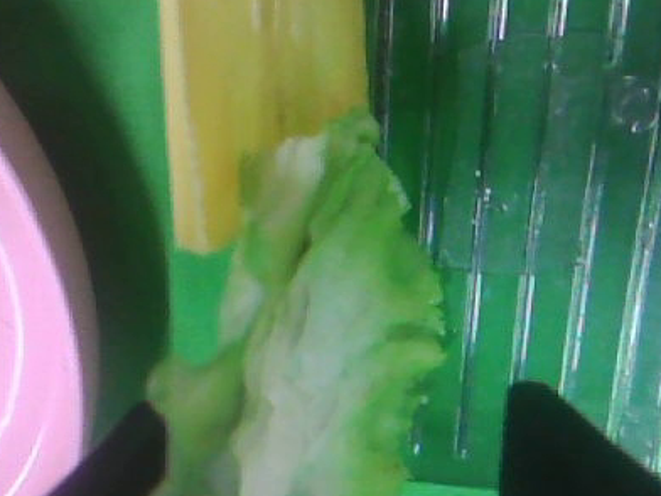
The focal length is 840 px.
### Compute the depth of the surface at (48, 458) in camera coordinates. (in cm) Leave out the unit.
20.4

### Compute the depth of the surface at (518, 464) in camera coordinates. (in cm) Leave out the unit.
10.9

### Compute the depth of the surface at (601, 113) in camera coordinates. (in cm) Leave out the unit.
17.4

### Compute the depth of the surface at (570, 341) in camera coordinates. (in cm) Leave out the unit.
19.2

### Compute the depth of the surface at (191, 140) in camera coordinates. (in cm) Leave out the unit.
10.4

